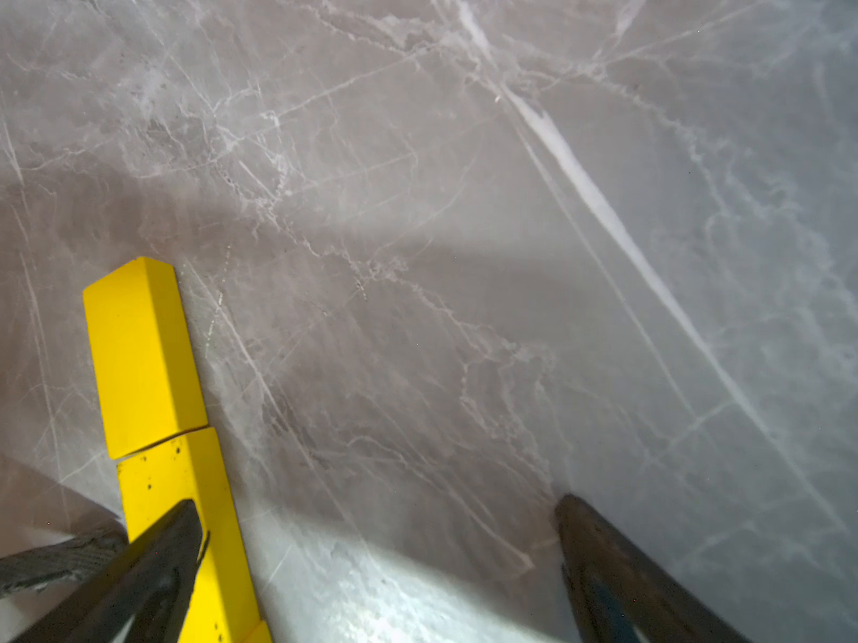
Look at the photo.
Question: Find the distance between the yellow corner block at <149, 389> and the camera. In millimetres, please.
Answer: approx. 123 mm

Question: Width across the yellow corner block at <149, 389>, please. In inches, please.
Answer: approx. 1.4 in

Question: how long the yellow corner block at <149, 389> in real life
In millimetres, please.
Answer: approx. 61 mm

